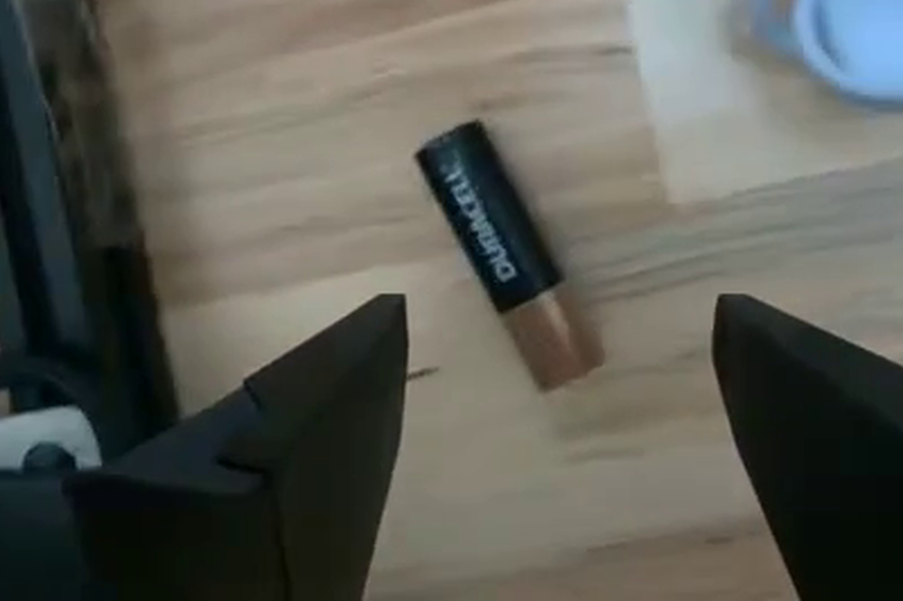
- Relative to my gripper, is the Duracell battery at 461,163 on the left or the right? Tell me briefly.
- For alignment with the Duracell battery at 461,163, the direction of travel is left.
